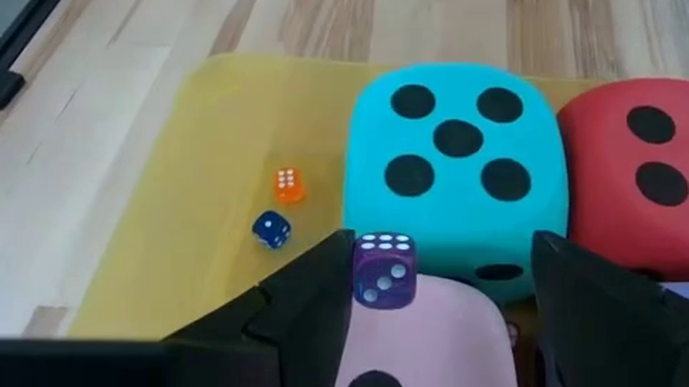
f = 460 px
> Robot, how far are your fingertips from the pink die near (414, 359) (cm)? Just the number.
3.8
